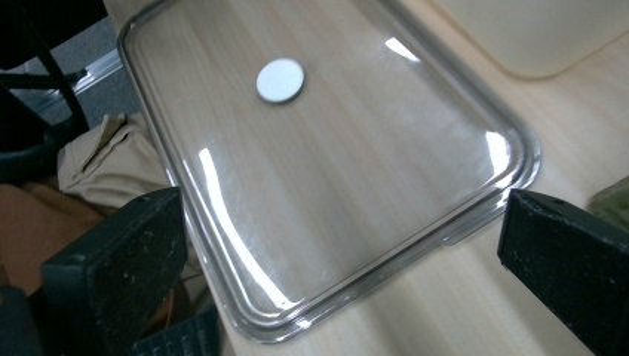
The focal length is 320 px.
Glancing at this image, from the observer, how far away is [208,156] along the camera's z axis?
0.759ft

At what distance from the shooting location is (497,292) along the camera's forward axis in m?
0.166

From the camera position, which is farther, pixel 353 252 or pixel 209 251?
pixel 209 251

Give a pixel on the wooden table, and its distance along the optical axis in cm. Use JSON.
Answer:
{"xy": [459, 295], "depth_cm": 16.9}

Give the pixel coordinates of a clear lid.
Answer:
[334, 184]

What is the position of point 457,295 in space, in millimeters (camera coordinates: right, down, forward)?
(76, 63, 169)

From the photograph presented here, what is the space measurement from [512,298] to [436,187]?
0.068 m

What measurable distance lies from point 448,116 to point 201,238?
0.178 meters

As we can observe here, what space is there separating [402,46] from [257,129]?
0.117 metres

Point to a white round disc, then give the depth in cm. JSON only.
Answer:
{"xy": [279, 80], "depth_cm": 23.1}

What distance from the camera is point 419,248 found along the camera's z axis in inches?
7.11

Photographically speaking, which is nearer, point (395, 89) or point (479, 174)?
point (479, 174)

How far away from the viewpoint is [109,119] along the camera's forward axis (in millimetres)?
284

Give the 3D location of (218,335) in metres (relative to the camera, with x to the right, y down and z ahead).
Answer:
(-0.057, 0.096, 0.194)

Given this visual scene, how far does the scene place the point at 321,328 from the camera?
0.179 metres

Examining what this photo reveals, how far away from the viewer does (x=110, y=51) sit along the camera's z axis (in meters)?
1.190

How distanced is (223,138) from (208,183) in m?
0.034

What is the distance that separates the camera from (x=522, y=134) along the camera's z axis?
0.614 feet

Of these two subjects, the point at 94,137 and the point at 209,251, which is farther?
the point at 94,137

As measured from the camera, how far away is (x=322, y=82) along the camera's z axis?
0.753 feet
